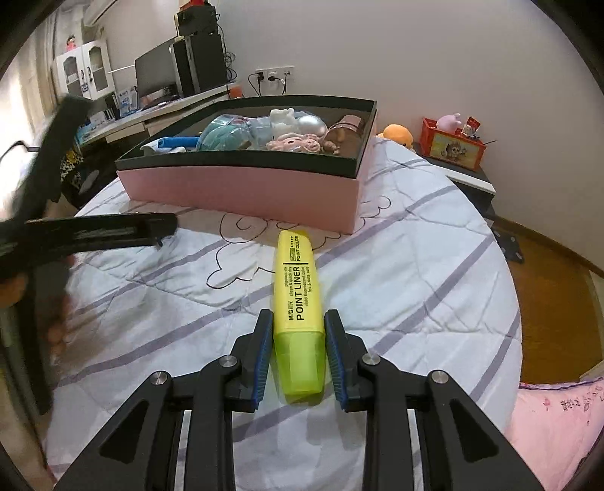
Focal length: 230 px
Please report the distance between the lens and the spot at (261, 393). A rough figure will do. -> The camera is 7 centimeters from the spot at (261, 393).
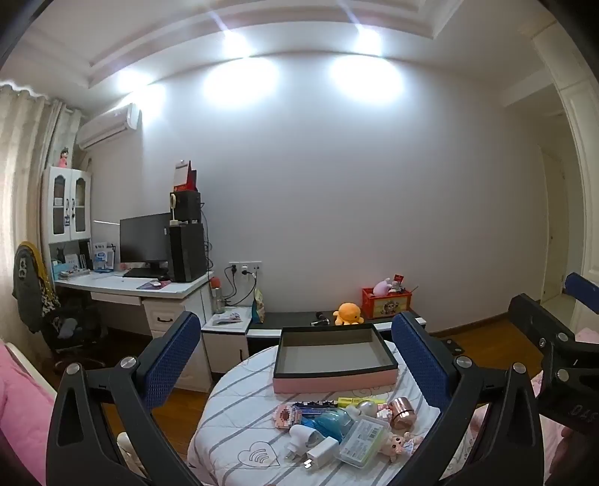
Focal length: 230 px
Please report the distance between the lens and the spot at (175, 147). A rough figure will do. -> The camera is 158 centimeters from the spot at (175, 147).
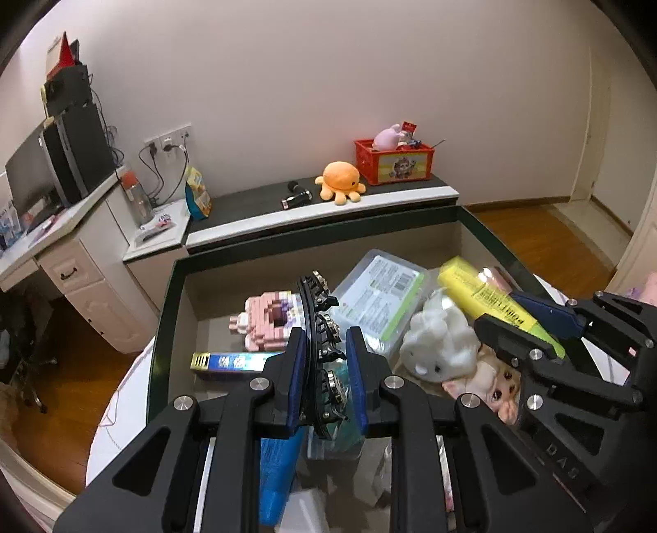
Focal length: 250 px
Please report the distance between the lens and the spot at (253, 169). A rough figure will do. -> The camera is 108 centimeters from the spot at (253, 169).
